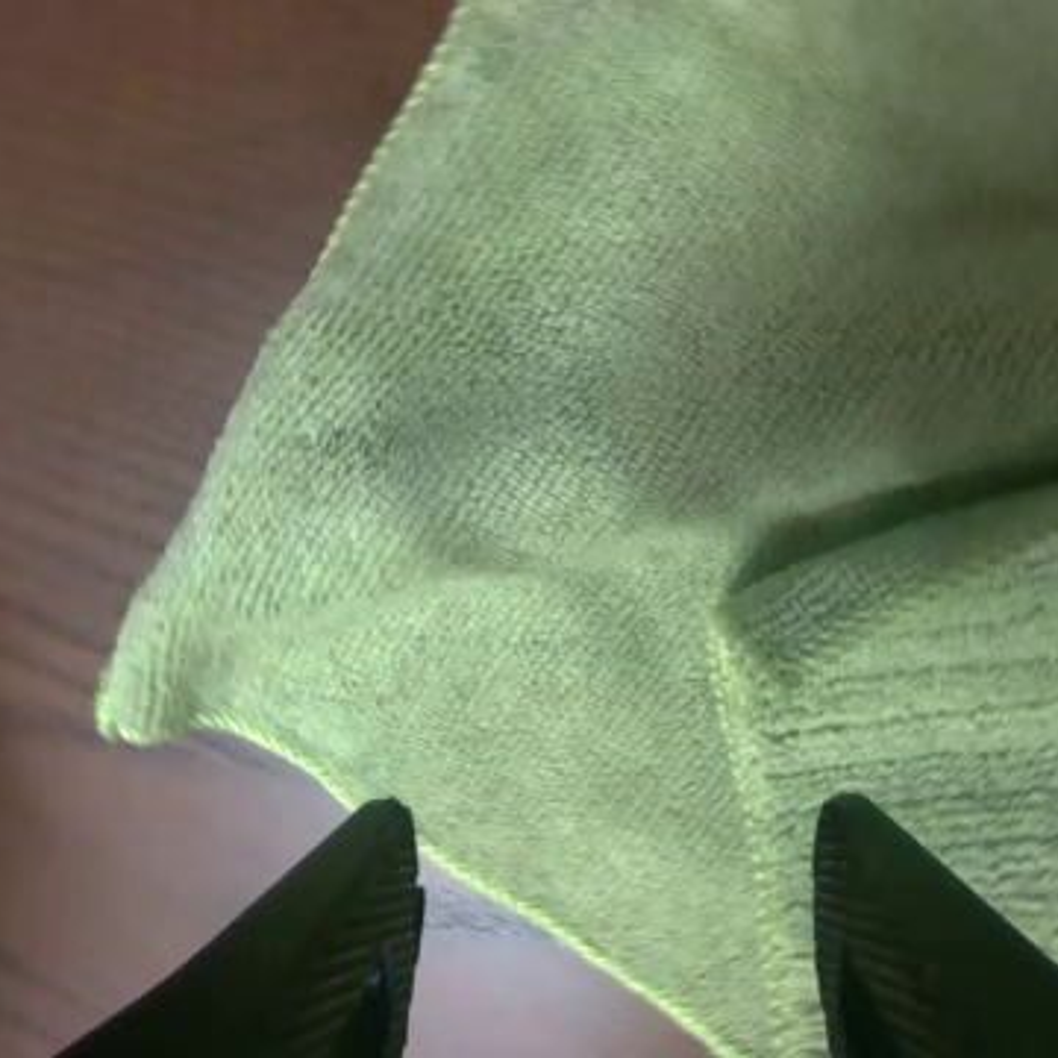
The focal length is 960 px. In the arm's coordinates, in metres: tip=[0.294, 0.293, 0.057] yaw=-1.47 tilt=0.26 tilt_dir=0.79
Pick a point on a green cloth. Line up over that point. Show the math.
Green cloth: pixel (850, 383)
Spot straight below the gripper: (674, 640)
Error right in the image ≈ 0.027 m
Error up in the image ≈ 0.044 m
Image right, in the arm's axes = (cos(yaw), sin(yaw)) = (cos(-1.47), sin(-1.47)) = (0.101, -0.995)
Image up, in the arm's axes = (-sin(yaw), cos(yaw)) = (0.995, 0.101)
Move = error right · image right + error up · image up = 0.027 · (0.101, -0.995) + 0.044 · (0.995, 0.101) = (0.047, -0.022) m
Goal = tip + move = (0.294, 0.293) + (0.047, -0.022) = (0.341, 0.271) m
Distance to move = √(0.047² + (-0.022)²) = 0.052 m
Already lined up (within 0.02 m)? 0.052 ≥ 0.02, so no
